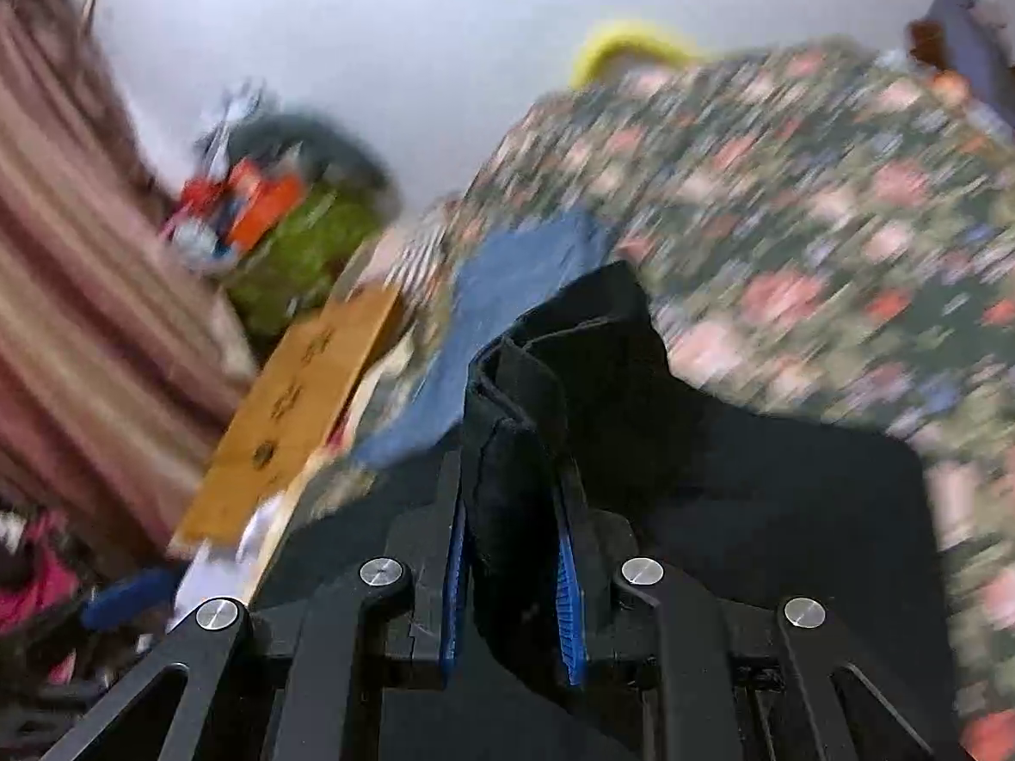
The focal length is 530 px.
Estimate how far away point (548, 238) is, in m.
0.60
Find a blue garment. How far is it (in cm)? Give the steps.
Location: (515, 270)
Edges: (354, 457), (581, 211)
Size in the image = √((581 − 354)² + (457 − 211)²) = 335 px
True size ≈ 36.4 cm
Depth = focal length × true size ÷ size in the image = 530 × 36.4 ÷ 335 = 57.6 cm
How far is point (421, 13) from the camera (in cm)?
134.8
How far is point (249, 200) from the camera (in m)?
1.49
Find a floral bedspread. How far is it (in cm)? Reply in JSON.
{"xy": [840, 246], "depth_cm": 34.7}
